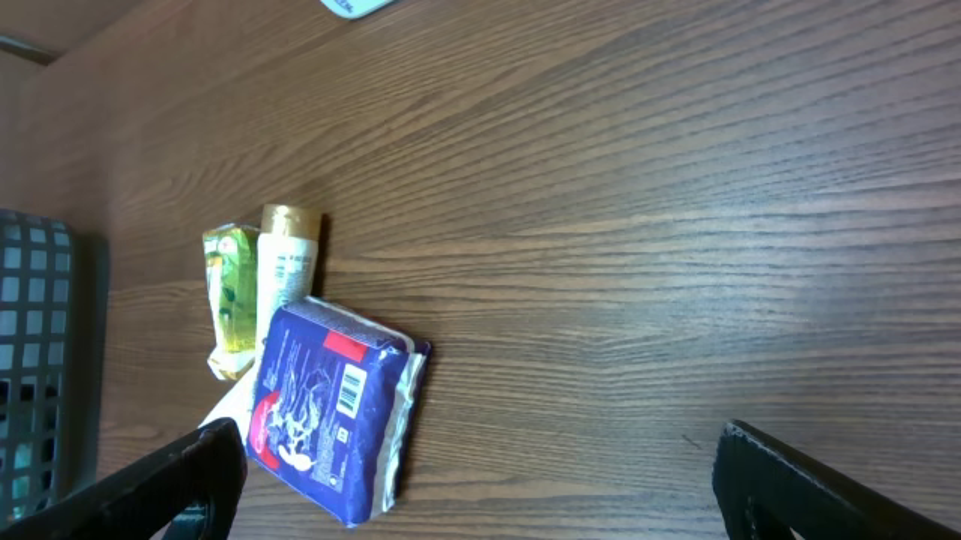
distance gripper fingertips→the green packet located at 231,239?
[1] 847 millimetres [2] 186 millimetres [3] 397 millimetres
[3] 397 millimetres
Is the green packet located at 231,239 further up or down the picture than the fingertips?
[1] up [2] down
[1] up
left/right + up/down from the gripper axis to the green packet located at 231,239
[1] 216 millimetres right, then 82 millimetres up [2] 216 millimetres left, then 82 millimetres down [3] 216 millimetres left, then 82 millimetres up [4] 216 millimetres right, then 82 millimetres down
[2] 216 millimetres left, then 82 millimetres down
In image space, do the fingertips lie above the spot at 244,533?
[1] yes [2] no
[1] yes
